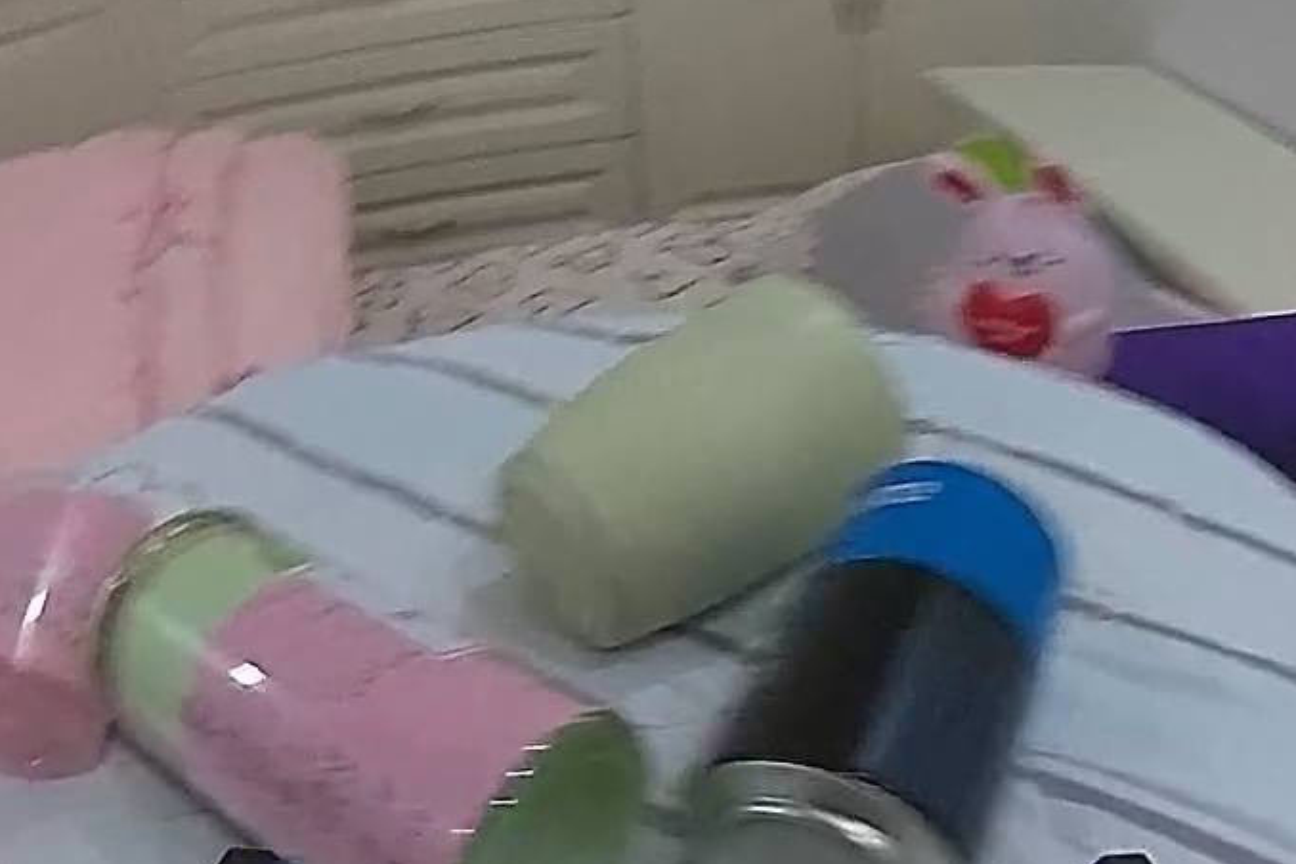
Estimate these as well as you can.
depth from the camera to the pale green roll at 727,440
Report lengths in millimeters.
317 millimeters
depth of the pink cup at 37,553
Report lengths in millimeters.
297 millimeters
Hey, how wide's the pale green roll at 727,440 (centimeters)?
7.4 centimeters
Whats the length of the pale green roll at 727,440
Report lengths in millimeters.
118 millimeters
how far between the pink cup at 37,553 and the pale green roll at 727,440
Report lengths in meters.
0.197 meters
